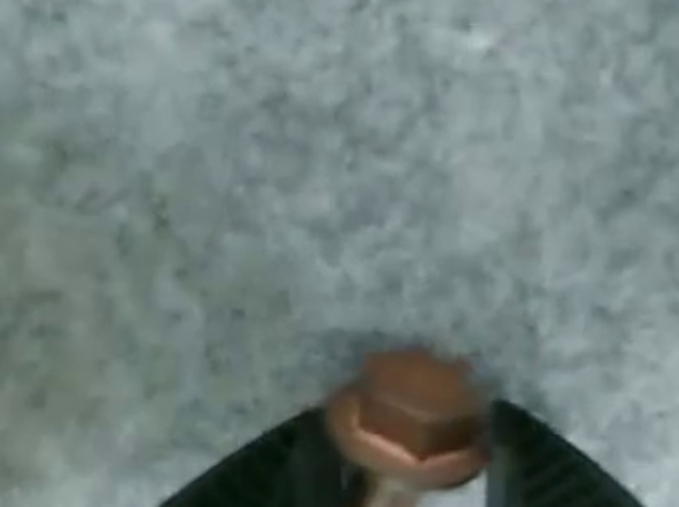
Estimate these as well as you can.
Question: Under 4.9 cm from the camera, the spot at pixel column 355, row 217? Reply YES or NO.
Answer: NO

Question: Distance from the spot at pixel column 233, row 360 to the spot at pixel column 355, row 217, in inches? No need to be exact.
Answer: 1

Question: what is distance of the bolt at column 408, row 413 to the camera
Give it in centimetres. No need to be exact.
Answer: 11

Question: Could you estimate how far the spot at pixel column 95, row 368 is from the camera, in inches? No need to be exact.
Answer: 5

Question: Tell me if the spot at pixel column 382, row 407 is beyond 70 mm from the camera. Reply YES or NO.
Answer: YES

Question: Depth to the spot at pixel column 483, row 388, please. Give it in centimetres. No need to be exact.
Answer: 12

